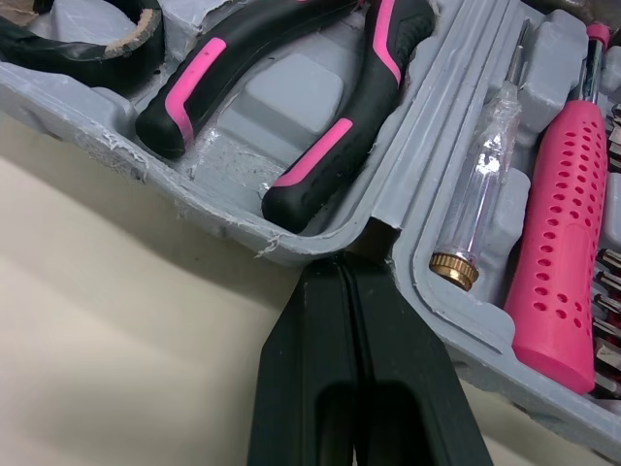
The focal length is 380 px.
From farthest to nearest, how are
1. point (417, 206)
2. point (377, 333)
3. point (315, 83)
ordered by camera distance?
1. point (315, 83)
2. point (417, 206)
3. point (377, 333)

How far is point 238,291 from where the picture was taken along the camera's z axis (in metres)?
0.093

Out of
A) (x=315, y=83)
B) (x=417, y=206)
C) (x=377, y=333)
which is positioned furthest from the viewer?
(x=315, y=83)

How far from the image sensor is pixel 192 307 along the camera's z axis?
0.090 meters

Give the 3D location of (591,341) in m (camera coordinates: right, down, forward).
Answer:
(0.068, 0.026, 0.088)

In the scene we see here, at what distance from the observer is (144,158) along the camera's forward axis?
77 millimetres

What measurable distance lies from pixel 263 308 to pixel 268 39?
0.075 m

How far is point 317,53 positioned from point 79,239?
0.085 metres

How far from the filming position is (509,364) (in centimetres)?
8.0

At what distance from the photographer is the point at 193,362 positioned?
8.6cm

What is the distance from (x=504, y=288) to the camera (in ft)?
0.341

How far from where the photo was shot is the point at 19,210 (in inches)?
3.50

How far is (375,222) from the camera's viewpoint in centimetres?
8.4

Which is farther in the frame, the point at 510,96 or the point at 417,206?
the point at 510,96

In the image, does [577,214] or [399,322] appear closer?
[399,322]

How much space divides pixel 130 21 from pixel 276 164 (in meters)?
0.054

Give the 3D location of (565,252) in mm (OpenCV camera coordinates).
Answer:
(68, 6, 98)

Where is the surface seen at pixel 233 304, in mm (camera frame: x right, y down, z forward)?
(-18, 18, 92)

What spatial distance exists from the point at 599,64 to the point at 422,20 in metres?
0.083

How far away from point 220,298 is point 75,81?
0.189 ft

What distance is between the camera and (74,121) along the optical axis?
7.6 cm

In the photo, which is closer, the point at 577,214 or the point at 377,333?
the point at 377,333

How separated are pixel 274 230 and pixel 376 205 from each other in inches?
0.94
